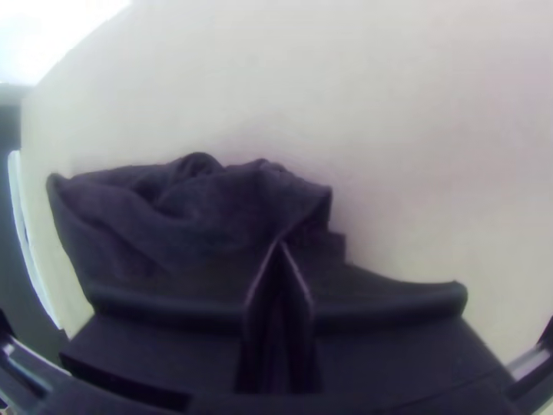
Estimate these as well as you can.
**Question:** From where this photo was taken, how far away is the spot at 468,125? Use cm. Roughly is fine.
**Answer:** 10 cm

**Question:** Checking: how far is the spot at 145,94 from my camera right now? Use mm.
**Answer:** 181 mm

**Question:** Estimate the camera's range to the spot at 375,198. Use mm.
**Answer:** 131 mm

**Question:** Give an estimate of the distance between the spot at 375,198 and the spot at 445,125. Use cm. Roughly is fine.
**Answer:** 5 cm

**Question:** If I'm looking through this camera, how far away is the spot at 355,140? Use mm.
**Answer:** 128 mm

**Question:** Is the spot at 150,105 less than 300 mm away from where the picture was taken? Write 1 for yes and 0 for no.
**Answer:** 1

